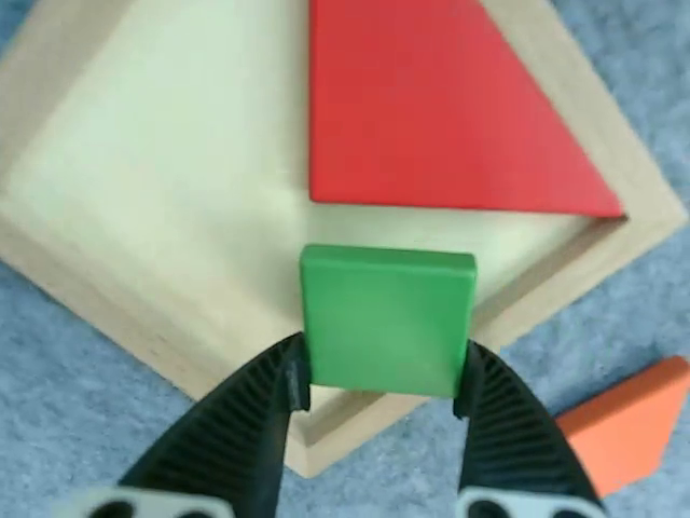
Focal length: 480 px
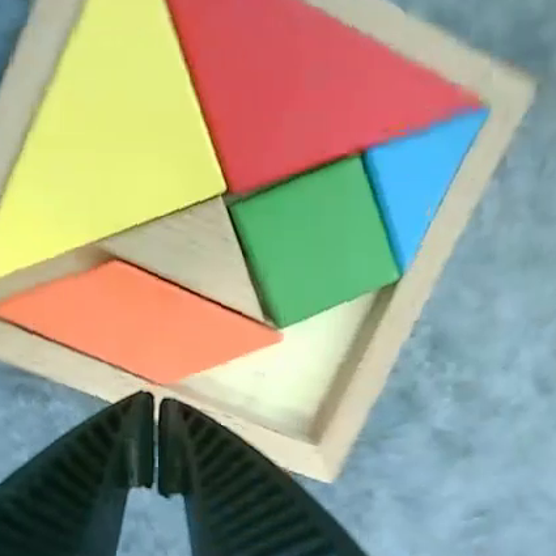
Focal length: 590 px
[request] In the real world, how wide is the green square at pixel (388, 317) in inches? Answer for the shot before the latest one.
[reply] Roughly 1.4 inches
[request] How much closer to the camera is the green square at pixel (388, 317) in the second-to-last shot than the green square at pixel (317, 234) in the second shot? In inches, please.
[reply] 1.8 inches
